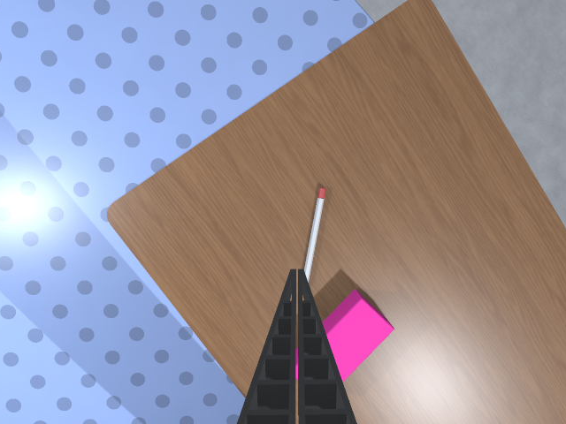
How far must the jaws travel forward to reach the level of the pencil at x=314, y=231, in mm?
The axial distance from the jaws to the pencil at x=314, y=231 is 261 millimeters.
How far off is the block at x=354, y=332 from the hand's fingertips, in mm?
The distance separating the block at x=354, y=332 from the fingertips is 288 millimeters.
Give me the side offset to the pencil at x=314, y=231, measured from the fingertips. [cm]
To line the gripper up with the pencil at x=314, y=231, it needs to move 1.9 centimeters right.
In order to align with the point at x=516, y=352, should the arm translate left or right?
With respect to the fingers, the point at x=516, y=352 is located on the right.
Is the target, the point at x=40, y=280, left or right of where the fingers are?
With respect to the fingers, the point at x=40, y=280 is located on the left.
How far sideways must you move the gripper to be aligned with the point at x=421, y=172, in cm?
The side-to-side move that centers the gripper on the point at x=421, y=172 is 14.2 centimeters right.
